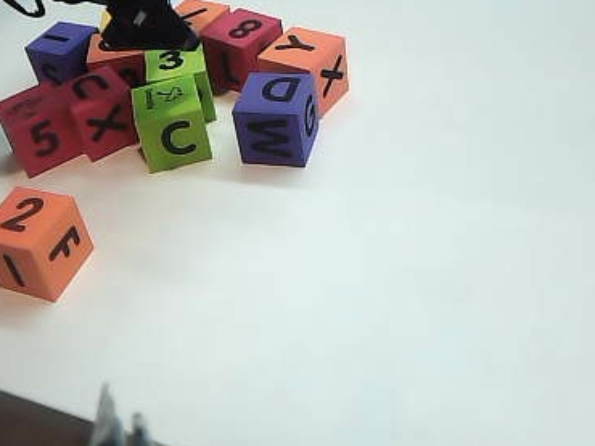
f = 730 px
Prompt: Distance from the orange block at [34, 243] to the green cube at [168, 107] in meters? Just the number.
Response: 0.153

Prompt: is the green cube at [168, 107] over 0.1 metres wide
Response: No

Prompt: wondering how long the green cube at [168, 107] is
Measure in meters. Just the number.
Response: 0.069

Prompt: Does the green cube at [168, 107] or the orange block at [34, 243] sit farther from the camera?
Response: green cube

